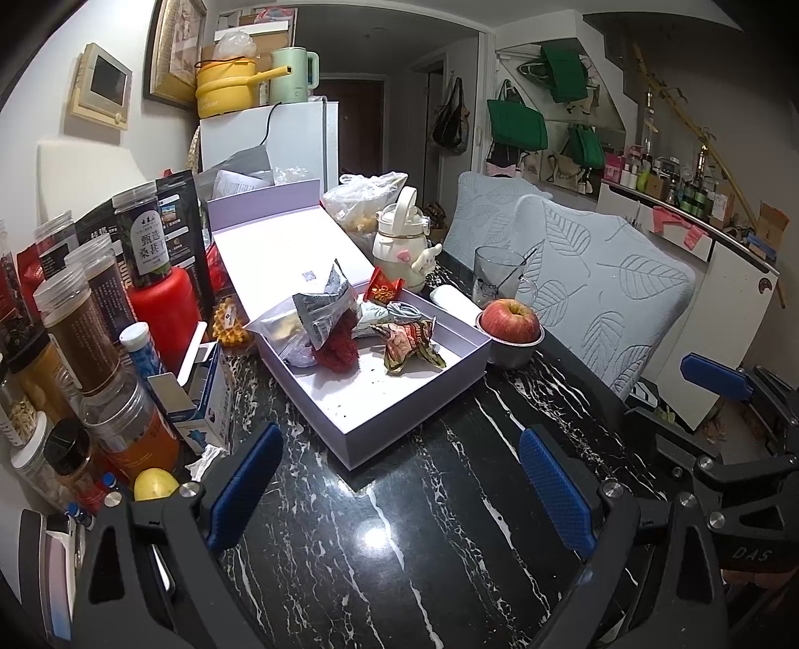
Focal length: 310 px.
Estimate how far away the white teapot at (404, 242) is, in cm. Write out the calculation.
Real size ~ 10.4 cm
Endpoints: (374, 256), (429, 232)
Apparent size = sqrt((429 - 374)**2 + (256 - 232)**2) = 60 px
Distance from the camera = focal length * real size / apparent size = 310 * 10.4 / 60 = 53.7 cm
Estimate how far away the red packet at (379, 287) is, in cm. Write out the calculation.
Real size ~ 4.5 cm
Endpoints: (369, 283), (397, 295)
Apparent size = sqrt((397 - 369)**2 + (295 - 283)**2) = 30 px
Distance from the camera = focal length * real size / apparent size = 310 * 4.5 / 30 = 46.5 cm
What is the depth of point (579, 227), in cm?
54.2
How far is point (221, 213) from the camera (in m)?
0.43
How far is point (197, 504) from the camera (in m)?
0.06
